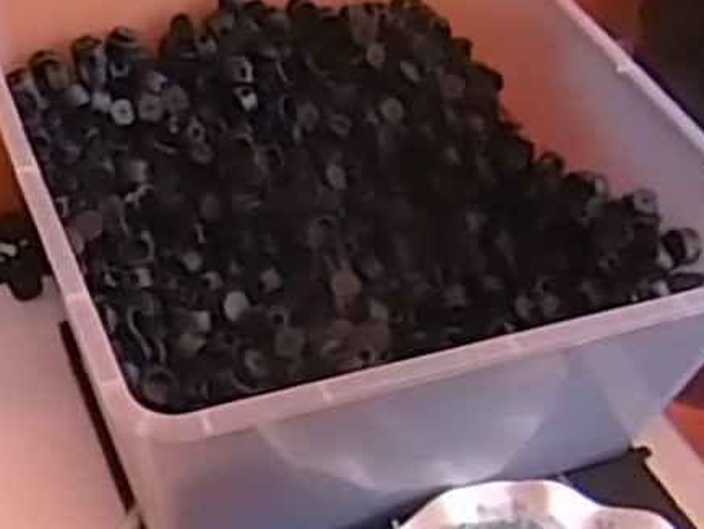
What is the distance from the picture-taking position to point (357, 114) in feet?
2.12

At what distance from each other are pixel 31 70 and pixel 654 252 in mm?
313

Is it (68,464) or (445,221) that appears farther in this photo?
(445,221)

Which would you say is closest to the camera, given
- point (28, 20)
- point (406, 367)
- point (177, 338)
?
point (406, 367)

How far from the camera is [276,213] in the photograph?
1.991 feet

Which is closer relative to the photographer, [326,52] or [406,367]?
[406,367]

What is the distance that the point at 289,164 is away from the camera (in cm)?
61.9

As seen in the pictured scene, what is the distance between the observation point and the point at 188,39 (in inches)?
24.53

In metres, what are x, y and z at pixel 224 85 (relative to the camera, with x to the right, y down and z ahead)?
(-0.067, -0.093, 0.621)

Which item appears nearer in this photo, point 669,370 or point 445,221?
point 669,370

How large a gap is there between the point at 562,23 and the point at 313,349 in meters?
0.23

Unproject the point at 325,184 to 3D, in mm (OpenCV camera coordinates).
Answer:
(-15, -41, 620)

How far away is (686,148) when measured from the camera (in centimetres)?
56.1

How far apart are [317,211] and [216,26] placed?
112 millimetres

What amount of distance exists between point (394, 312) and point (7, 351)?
19.8 centimetres

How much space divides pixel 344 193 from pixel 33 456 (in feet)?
0.70

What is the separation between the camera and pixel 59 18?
0.60 metres

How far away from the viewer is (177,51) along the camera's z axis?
2.036 feet

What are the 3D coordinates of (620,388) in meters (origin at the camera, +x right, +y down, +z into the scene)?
(0.130, 0.061, 0.591)

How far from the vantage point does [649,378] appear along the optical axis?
22.82 inches

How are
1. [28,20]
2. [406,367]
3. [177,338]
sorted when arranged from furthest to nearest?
[28,20], [177,338], [406,367]

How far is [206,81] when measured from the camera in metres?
0.62
